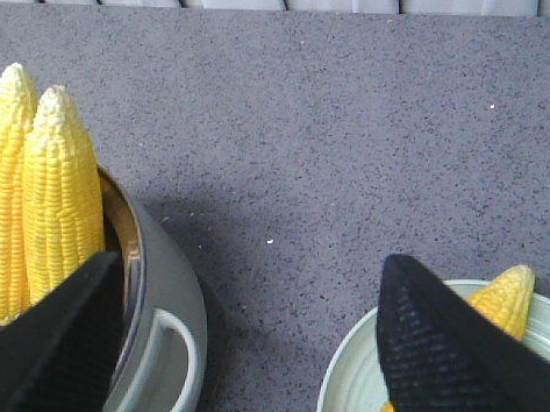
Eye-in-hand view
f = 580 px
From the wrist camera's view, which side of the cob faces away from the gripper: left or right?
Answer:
left
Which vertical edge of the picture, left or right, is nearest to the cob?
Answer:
left
